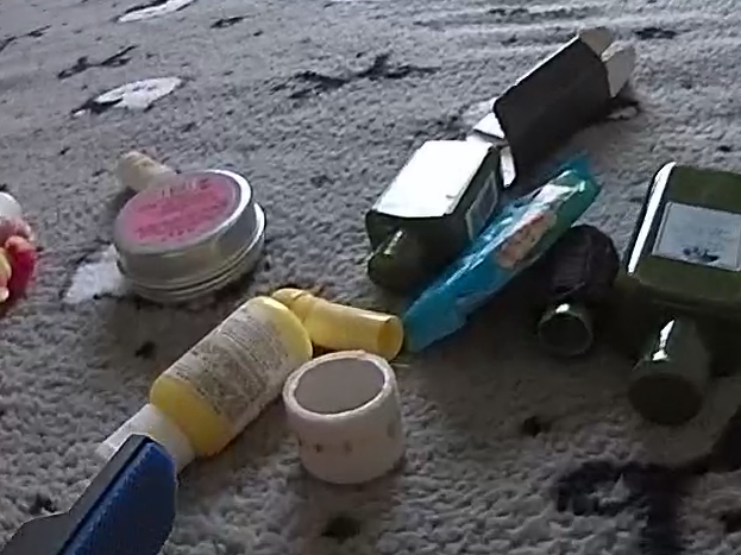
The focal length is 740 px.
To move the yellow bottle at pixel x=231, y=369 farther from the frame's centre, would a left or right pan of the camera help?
Right.
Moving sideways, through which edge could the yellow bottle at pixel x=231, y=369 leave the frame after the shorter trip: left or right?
Left.
